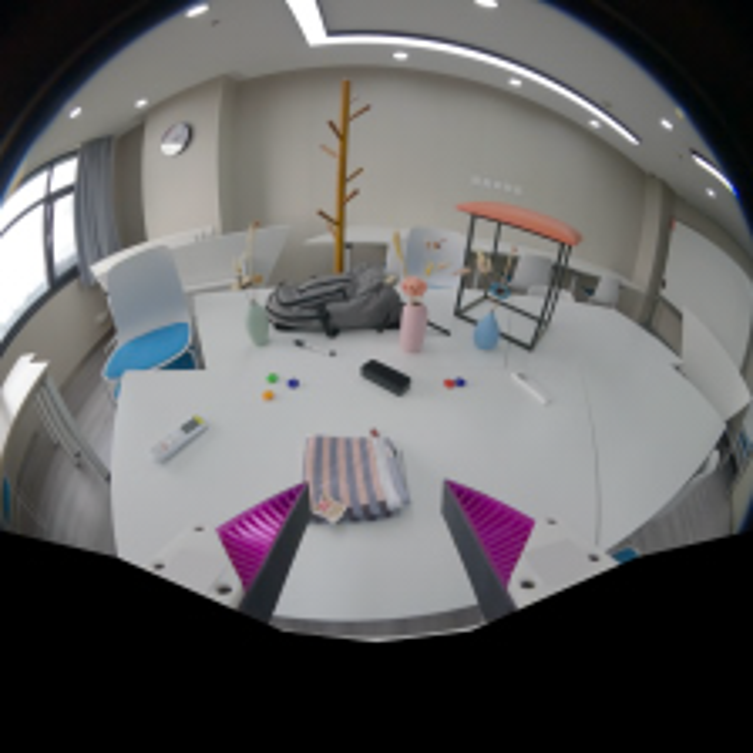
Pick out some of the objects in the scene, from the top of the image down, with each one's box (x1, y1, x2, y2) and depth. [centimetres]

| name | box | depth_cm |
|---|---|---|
| blue white chair | [101, 249, 195, 400] | 106.7 |
| blue white chair | [508, 255, 555, 292] | 226.9 |
| gray backpack | [266, 266, 403, 336] | 93.4 |
| blue white chair | [585, 276, 619, 306] | 251.3 |
| green vase | [245, 299, 269, 346] | 83.2 |
| pink vase | [400, 303, 427, 353] | 82.4 |
| blue vase | [474, 309, 501, 350] | 89.9 |
| white remote control | [151, 417, 208, 464] | 58.4 |
| striped cloth pouch | [303, 437, 410, 521] | 51.6 |

